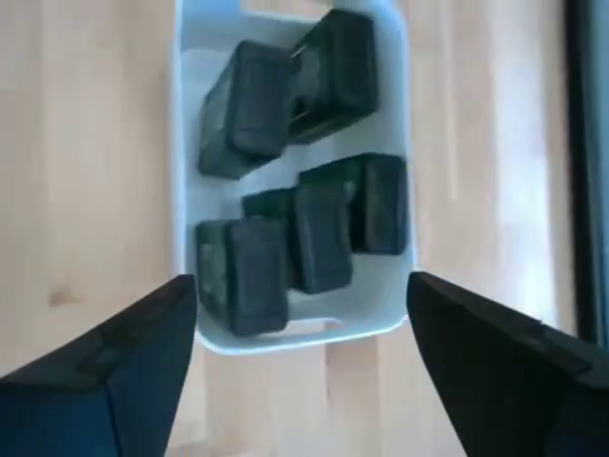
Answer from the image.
how much further does the gripper need to advance to be level with the white rectangular plastic tray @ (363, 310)
Roughly is fine. Say it as you would aloud.
Five inches
How far laterally do the gripper fingers have to travel to be aligned with the white rectangular plastic tray? Roughly is fine. Say it as you would aloud.
Right: two inches
